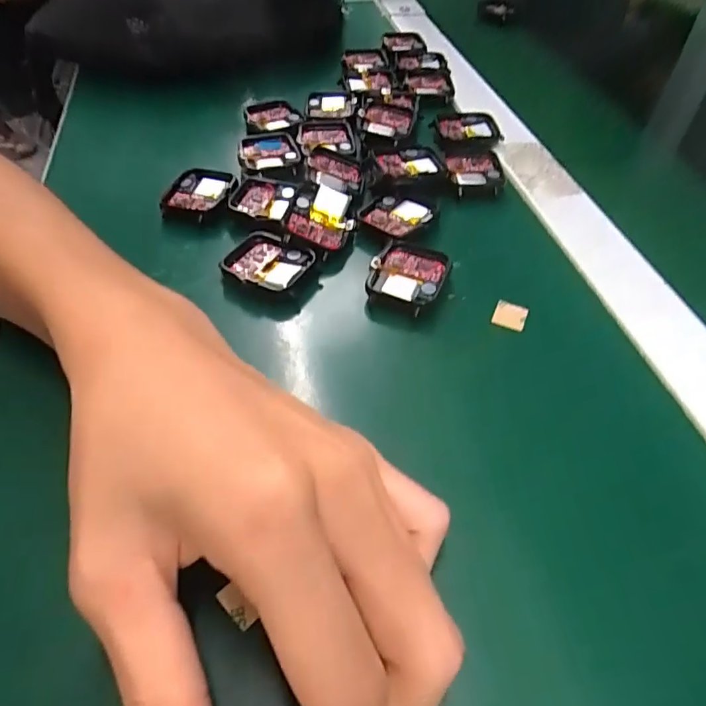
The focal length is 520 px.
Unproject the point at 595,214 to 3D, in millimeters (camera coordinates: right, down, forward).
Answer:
(147, -84, 313)

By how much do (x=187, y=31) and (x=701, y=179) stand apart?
33.01 inches

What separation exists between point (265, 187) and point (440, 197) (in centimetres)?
10.6

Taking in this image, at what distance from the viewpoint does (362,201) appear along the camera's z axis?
0.303 m

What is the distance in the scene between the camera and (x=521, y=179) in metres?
0.335

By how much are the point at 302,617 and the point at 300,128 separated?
320mm

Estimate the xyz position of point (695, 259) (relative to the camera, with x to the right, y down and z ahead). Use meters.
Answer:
(0.644, -0.176, 0.974)

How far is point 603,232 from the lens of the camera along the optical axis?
12.06 inches

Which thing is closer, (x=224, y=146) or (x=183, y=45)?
(x=183, y=45)

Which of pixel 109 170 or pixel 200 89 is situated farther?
pixel 109 170

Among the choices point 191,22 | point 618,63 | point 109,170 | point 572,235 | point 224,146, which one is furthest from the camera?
point 618,63

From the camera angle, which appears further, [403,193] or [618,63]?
[618,63]

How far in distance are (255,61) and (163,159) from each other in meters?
0.175

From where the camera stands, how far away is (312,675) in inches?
4.48

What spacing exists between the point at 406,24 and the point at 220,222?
0.379 m

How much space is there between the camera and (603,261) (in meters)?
0.305

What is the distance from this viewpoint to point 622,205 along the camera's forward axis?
925 millimetres

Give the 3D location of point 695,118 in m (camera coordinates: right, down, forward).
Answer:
(0.505, -0.345, 0.762)

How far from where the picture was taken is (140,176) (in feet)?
1.939

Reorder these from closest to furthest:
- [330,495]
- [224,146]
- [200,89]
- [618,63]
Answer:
[330,495]
[200,89]
[224,146]
[618,63]

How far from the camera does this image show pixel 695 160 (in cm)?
82.5

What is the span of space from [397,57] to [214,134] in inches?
7.07

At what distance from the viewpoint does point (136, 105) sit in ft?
1.586
